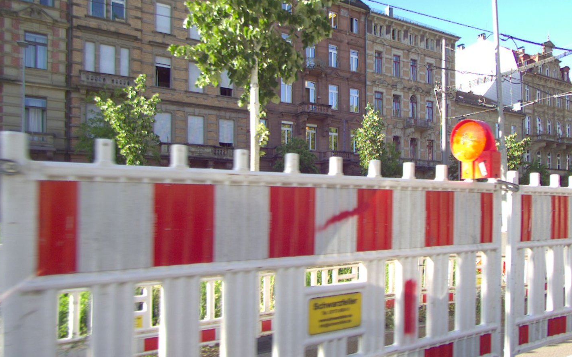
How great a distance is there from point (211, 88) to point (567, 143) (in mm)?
62046

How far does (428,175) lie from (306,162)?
60.3 feet

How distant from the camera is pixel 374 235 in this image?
1.66m

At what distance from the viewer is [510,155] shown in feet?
74.2

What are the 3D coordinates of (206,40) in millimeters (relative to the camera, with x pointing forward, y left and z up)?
(1370, 264, 447)

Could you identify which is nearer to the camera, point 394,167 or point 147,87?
point 147,87

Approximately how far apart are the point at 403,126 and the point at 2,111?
31.9 meters

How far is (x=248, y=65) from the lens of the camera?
1404mm

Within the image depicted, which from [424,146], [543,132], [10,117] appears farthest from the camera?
[543,132]

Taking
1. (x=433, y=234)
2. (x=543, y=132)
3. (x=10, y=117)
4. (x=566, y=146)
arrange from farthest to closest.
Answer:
(x=566, y=146)
(x=543, y=132)
(x=10, y=117)
(x=433, y=234)

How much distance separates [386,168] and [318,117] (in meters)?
7.49

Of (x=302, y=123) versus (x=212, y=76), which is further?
(x=302, y=123)

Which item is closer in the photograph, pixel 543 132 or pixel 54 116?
pixel 54 116

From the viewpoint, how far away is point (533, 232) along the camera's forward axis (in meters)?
2.21

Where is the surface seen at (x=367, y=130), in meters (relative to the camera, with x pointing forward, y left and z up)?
(17.92, -3.71, 2.06)

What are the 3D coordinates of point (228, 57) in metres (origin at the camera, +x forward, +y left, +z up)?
(1.38, 0.19, 0.40)

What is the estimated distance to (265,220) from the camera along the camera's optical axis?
1.70m

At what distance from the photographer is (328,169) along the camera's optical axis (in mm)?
34933

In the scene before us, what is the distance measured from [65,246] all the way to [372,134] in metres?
16.2

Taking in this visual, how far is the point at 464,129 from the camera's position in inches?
1710

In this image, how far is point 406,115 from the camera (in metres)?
39.2

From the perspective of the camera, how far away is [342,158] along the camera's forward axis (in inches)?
1333

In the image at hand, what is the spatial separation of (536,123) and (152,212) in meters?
48.4
